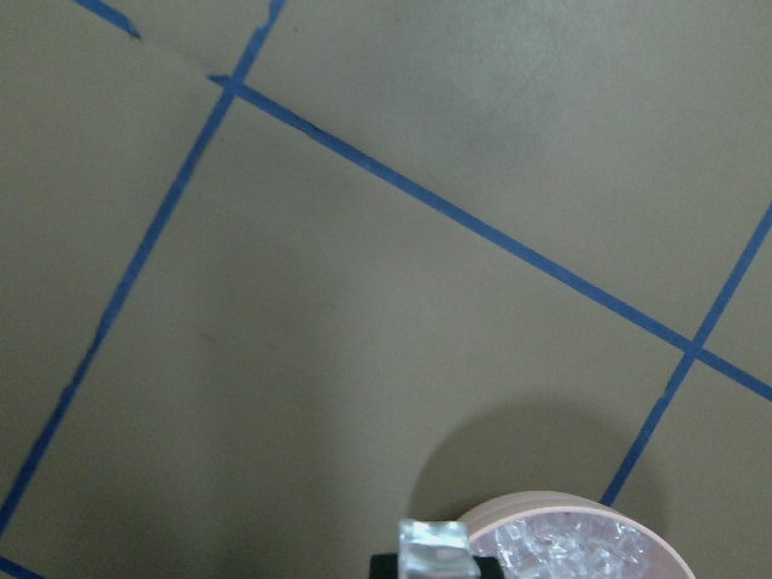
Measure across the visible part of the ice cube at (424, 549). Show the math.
True size ≈ 2.0 cm
Edge pixels: (398, 549), (469, 549)
Apparent size = 469 − 398 = 71 px
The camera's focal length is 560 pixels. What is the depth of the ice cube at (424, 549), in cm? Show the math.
Depth = focal length × true size / apparent size = 560 × 2.0 / 71 = 15.8 cm
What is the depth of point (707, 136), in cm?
42.5
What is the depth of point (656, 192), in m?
0.426
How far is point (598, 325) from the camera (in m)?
0.430
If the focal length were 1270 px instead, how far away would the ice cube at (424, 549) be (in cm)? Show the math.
Depth = focal length × true size / apparent size = 1270 × 2.0 / 71 = 35.8 cm
